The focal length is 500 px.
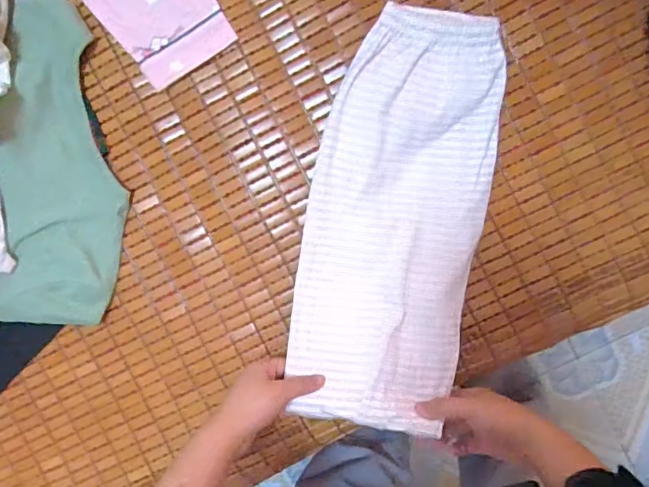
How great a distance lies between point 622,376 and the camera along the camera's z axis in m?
1.068

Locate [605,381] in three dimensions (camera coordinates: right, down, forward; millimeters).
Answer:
(602, 295, 1070)

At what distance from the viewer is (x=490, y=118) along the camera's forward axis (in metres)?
0.519

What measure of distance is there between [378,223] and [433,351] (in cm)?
14.4

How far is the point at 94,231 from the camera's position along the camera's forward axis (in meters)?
0.556

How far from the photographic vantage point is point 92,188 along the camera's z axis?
55.8 centimetres

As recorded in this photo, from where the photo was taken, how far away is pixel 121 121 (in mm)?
564

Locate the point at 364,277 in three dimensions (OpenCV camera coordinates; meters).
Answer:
(0.042, 0.036, 0.528)

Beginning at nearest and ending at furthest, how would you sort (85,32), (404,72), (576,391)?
1. (404,72)
2. (85,32)
3. (576,391)

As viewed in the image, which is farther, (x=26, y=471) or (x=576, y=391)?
(x=576, y=391)

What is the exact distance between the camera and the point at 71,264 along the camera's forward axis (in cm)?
55.9

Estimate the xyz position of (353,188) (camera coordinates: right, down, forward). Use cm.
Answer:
(3.0, -5.8, 52.4)

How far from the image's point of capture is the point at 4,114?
532 mm

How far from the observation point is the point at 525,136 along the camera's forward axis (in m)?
0.535

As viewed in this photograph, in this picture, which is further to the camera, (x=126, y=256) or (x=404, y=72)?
(x=126, y=256)

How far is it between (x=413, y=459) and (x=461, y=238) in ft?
2.618

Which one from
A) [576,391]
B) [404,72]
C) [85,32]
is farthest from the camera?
[576,391]

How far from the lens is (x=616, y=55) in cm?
52.1

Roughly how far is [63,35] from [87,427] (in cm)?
45.6

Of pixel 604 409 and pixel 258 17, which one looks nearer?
pixel 258 17

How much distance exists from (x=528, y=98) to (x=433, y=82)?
0.112 m

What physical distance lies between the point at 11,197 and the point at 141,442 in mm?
320

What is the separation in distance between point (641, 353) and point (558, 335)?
658mm
